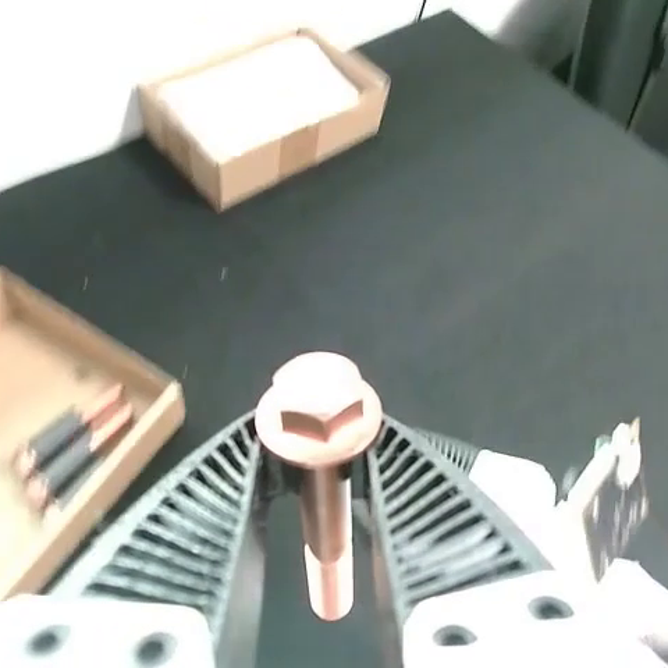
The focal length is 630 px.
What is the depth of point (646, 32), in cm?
91.5
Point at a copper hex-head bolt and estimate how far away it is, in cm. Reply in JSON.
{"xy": [319, 414], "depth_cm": 10.8}
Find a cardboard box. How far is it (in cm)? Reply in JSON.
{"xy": [226, 184], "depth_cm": 54.7}
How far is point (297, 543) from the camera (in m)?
0.401
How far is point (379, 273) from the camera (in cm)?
55.4
